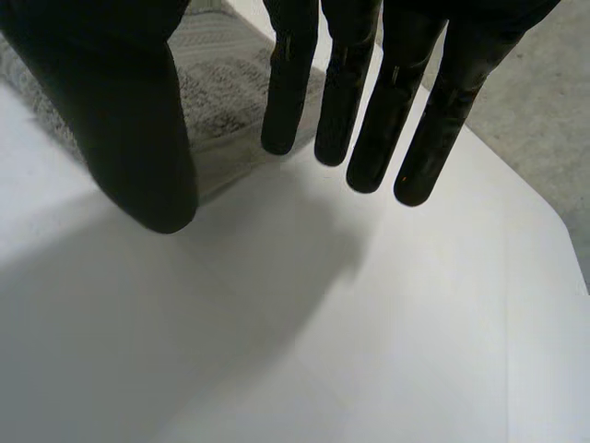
Q: Given the point at (570,300) and the point at (466,326), return the one closer to the camera.
A) the point at (570,300) B) the point at (466,326)
A: B
Q: The point at (397,317) is how far from the camera?
A) 177 mm B) 673 mm C) 345 mm D) 1313 mm
A: A
Q: Say which is more distant from the camera: the point at (418,334) or the point at (449,169).
A) the point at (418,334) B) the point at (449,169)
A: B
Q: which is deeper the point at (491,215) or the point at (410,335)
A) the point at (491,215) B) the point at (410,335)
A: A
Q: How much distance lies between the point at (570,300) and the point at (449,169), point to point?
A) 88 mm B) 164 mm
A: B
